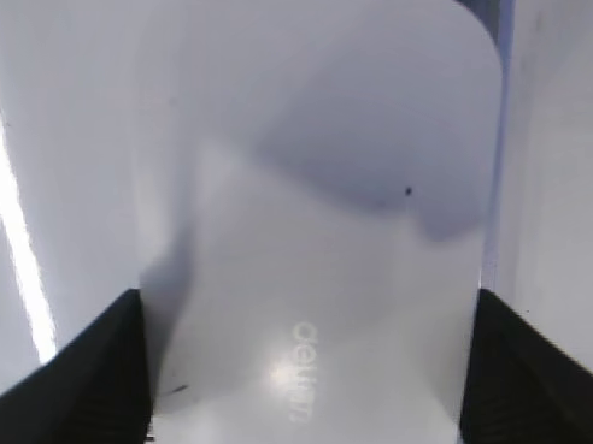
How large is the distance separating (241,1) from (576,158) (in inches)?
6.29

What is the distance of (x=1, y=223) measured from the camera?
0.767 feet

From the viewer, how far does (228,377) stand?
0.12 metres

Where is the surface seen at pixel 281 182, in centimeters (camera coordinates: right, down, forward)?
(-0.3, -0.7, 10.0)

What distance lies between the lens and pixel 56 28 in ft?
0.65

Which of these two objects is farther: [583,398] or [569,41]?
[569,41]

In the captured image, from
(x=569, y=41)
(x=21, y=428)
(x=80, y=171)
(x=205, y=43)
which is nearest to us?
(x=21, y=428)

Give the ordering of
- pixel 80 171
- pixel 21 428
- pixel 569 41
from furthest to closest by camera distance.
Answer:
pixel 80 171, pixel 569 41, pixel 21 428

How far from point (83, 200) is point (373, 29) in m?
0.16

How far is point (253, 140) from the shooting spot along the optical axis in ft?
0.32

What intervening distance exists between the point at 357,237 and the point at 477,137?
1.04 inches

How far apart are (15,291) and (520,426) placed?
0.716 ft

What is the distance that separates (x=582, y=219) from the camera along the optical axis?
219mm

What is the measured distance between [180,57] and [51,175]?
0.15 meters

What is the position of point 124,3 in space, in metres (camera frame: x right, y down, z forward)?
(-0.056, -0.072, 0.194)

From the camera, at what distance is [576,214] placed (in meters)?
0.22

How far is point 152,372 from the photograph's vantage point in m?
0.11

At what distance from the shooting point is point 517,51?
0.19m

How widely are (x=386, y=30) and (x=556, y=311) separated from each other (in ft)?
0.60

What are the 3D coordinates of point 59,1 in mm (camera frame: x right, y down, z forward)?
(-78, -73, 195)

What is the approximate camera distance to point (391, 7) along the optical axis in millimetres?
92

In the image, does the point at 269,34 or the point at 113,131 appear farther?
the point at 113,131

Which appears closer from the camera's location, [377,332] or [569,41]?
[377,332]
